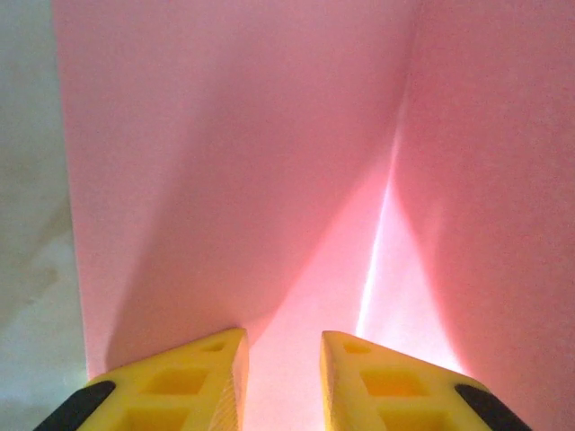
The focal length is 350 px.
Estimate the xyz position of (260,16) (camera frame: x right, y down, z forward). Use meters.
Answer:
(-0.004, -0.036, 0.062)

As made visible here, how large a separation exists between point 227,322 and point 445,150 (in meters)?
0.065

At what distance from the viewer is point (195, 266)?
73 millimetres

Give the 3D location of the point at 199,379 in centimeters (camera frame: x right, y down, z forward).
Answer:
(-1.6, 3.2, 7.0)

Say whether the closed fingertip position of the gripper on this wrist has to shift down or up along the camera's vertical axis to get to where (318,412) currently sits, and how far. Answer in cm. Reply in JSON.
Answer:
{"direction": "down", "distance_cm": 3.6}

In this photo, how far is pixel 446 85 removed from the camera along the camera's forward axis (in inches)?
3.14

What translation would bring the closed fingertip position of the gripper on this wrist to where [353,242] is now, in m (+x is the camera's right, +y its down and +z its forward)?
(0.020, -0.027, 0.007)

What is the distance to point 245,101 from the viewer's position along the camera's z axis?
6.7cm

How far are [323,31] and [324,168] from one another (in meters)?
0.029

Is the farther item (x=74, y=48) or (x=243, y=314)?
(x=243, y=314)

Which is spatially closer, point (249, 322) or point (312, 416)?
point (249, 322)

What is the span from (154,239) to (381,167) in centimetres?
6.1

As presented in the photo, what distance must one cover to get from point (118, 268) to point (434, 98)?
0.078 m

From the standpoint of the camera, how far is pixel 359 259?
0.105 m

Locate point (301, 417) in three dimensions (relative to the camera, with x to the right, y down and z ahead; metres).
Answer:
(0.007, 0.068, 0.120)

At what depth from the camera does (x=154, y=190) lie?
6.3cm

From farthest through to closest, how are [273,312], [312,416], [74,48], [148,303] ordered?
[312,416] → [273,312] → [148,303] → [74,48]

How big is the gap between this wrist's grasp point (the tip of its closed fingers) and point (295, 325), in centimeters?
0.8

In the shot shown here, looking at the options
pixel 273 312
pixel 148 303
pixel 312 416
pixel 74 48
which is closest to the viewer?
pixel 74 48

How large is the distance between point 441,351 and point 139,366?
0.073 m

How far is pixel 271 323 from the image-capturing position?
3.69 inches

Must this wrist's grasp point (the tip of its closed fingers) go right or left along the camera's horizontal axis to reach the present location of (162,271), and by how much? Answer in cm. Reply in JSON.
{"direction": "left", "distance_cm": 2.4}

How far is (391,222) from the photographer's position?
0.100m

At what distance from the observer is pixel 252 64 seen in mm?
65

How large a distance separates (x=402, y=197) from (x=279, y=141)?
0.041 m

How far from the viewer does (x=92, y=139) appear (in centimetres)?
5.4

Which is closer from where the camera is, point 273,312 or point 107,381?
point 107,381
